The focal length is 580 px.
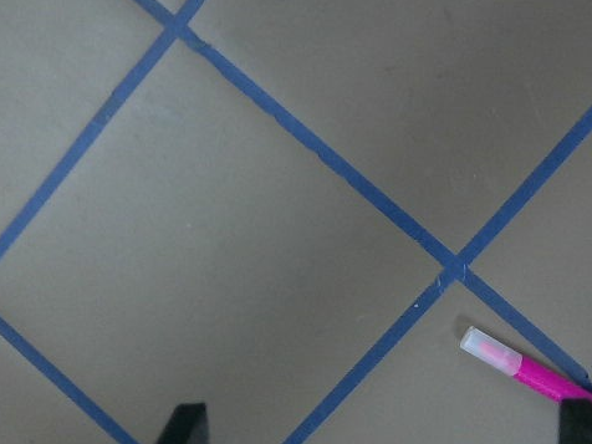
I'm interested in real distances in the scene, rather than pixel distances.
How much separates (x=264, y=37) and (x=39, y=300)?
238 mm

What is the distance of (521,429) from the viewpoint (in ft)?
1.205

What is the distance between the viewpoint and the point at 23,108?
0.405 m

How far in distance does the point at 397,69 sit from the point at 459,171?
2.96 inches

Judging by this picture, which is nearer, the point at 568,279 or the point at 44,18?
the point at 568,279

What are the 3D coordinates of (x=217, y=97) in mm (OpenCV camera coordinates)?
(-51, -81, 380)

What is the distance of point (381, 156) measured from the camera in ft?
1.198

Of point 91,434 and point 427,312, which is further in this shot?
point 91,434

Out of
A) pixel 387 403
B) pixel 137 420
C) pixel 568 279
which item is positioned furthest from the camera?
pixel 137 420

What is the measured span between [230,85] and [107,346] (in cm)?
19.8

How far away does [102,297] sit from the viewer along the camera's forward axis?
0.409 meters

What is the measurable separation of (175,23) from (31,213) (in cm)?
16.4

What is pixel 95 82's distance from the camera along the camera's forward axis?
394 mm

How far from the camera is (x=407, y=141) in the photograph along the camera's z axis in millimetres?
361

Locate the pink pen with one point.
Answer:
(559, 387)

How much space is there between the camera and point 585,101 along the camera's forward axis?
13.38 inches

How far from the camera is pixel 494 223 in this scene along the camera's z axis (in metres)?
0.356

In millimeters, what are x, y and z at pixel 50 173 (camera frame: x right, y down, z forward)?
(-167, -33, 406)
